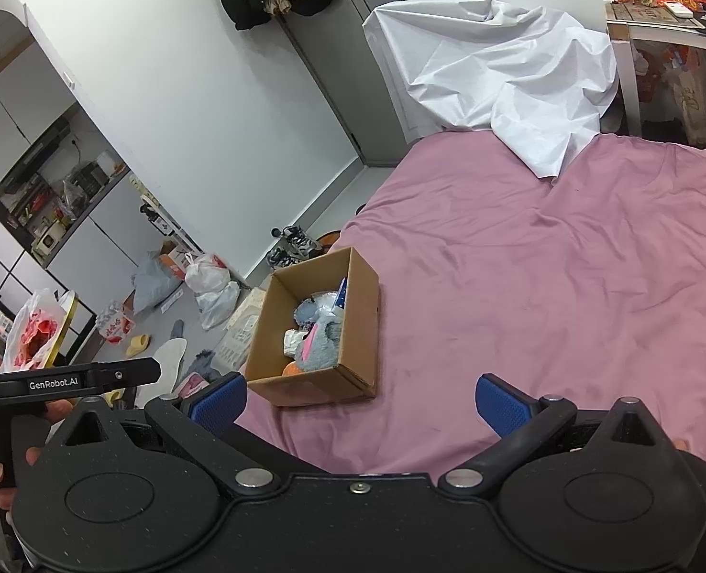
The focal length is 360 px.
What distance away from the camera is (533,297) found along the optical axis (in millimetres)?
406

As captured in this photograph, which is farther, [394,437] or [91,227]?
[91,227]

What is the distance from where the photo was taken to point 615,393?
10.79 inches

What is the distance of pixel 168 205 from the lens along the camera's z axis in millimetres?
1332

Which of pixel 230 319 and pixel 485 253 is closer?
pixel 485 253

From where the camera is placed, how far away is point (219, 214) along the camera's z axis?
4.751 ft

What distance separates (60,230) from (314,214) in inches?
71.61

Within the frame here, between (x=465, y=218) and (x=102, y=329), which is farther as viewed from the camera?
(x=102, y=329)

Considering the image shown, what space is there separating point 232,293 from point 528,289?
1.349 meters

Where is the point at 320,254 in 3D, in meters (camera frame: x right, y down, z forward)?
(-0.137, -0.139, 1.517)

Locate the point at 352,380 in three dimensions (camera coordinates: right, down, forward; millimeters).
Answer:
(-1, 110, 408)

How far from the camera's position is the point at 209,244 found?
57.43 inches

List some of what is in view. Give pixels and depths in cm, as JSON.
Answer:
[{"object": "pink bed sheet", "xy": [541, 280], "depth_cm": 41.5}, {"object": "crumpled white sheet", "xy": [508, 74], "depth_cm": 70.0}, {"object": "cardboard box", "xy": [360, 328], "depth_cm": 45.2}]

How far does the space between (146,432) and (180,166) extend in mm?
1466

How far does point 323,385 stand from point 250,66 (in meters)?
1.478

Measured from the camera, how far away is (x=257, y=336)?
497 millimetres

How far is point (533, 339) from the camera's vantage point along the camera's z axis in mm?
372

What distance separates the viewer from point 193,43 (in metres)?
1.120
